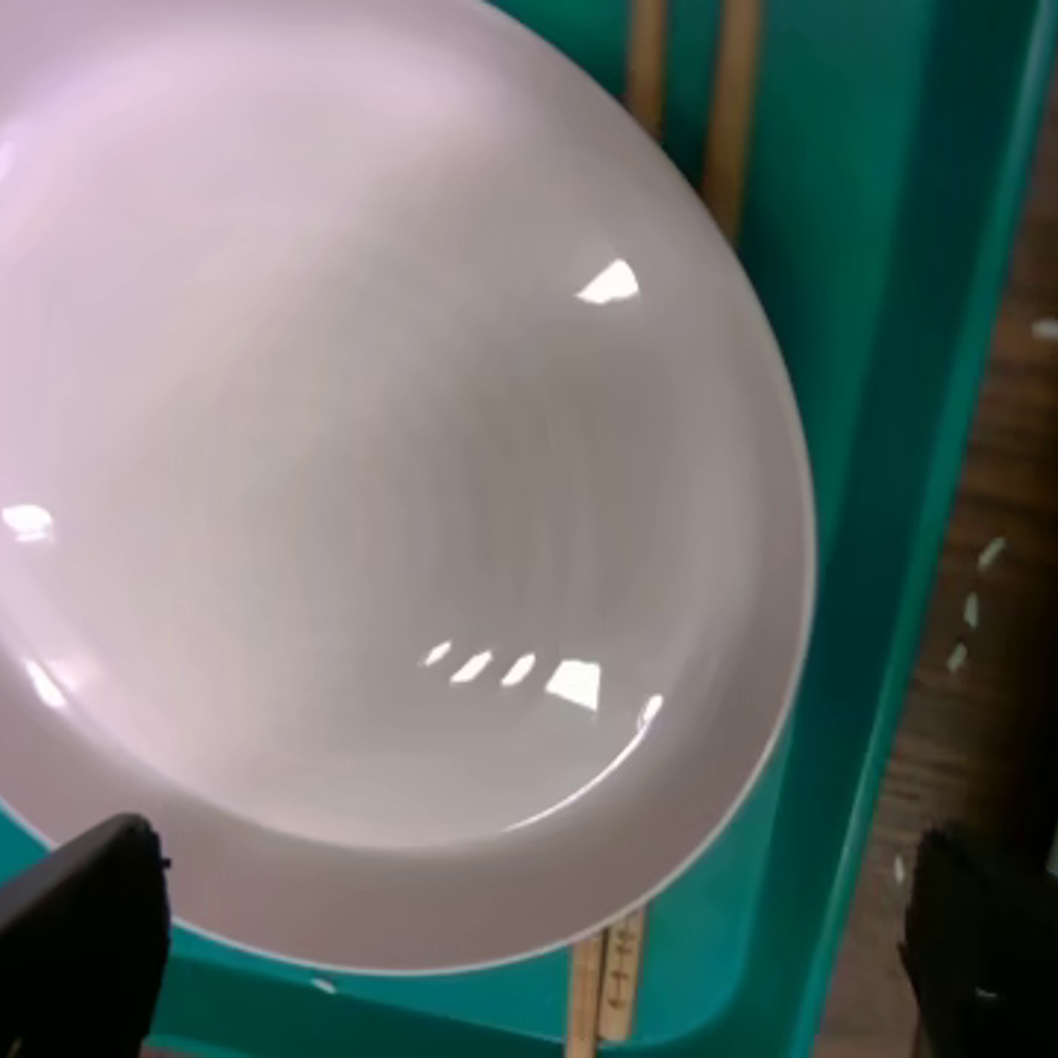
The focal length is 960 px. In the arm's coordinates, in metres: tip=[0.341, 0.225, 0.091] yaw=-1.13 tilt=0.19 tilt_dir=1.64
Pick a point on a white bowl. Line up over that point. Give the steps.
White bowl: pixel (298, 445)
Where the gripper would land: (619, 561)
Error right in the picture ≈ -0.060 m
Error up in the picture ≈ 0.018 m
Picture right, in the arm's axes = (cos(yaw), sin(yaw)) = (cos(-1.13), sin(-1.13)) = (0.427, -0.904)
Picture up, in the arm's axes = (-sin(yaw), cos(yaw)) = (0.904, 0.427)
Move = error right * picture right + error up * picture up = -0.060 * (0.427, -0.904) + 0.018 * (0.904, 0.427) = (-0.009, 0.062) m
Target = tip + move = (0.341, 0.225) + (-0.009, 0.062) = (0.332, 0.287) m
Length of the move = sqrt((-0.009)^2 + 0.062^2) = 0.063 m
Lined up before moving (within 0.02 m)? 0.063 >= 0.02, so no
